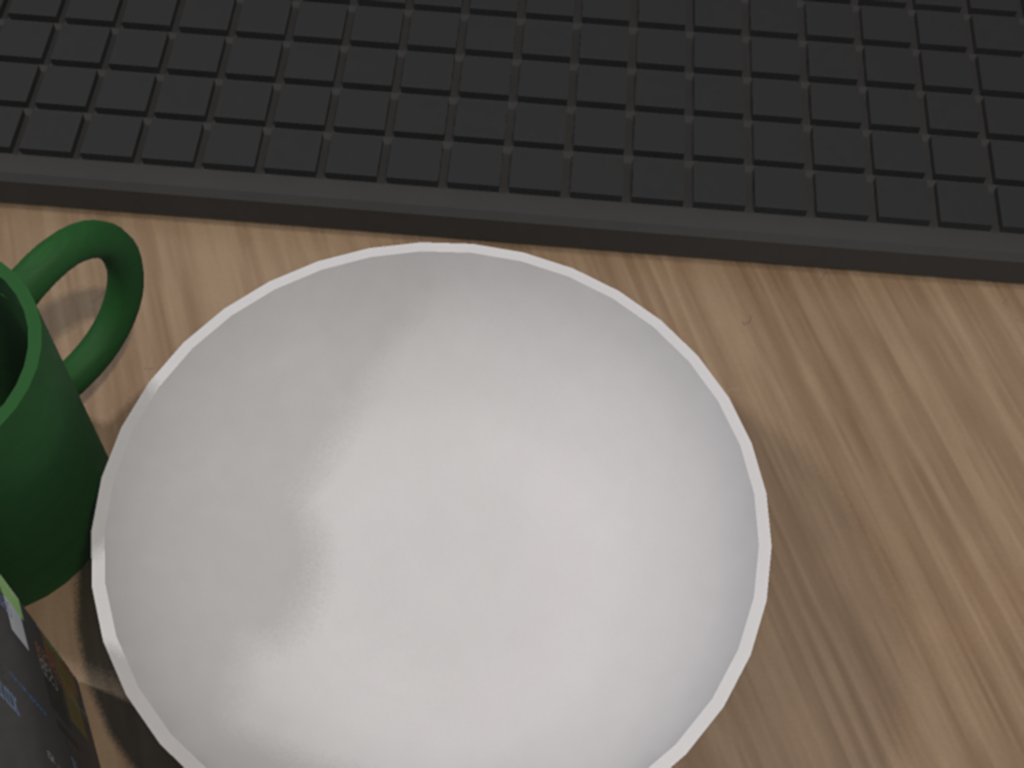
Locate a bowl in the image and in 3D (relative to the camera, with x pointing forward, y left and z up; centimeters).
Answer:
[431,525], at (36.7, 2.2, -3.9)

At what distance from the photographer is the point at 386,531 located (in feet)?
1.20

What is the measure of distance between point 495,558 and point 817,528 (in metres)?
0.09

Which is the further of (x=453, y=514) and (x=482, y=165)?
(x=482, y=165)

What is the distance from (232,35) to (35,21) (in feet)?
0.22

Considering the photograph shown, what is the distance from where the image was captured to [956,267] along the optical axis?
0.41m

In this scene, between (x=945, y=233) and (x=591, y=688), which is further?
(x=945, y=233)

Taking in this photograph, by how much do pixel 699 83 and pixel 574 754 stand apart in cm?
22.5

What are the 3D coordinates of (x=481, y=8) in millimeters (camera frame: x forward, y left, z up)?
(453, 10, 127)

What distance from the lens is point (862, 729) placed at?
34.6 cm

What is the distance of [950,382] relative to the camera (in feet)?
1.32

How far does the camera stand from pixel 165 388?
34.0cm

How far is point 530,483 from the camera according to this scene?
0.37 metres

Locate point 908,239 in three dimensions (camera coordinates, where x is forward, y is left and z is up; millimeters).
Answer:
(411, -122, 44)

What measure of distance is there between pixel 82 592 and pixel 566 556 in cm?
13.0

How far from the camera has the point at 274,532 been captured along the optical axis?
362 millimetres

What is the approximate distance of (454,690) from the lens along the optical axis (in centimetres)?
34.3

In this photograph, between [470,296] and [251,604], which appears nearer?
[251,604]
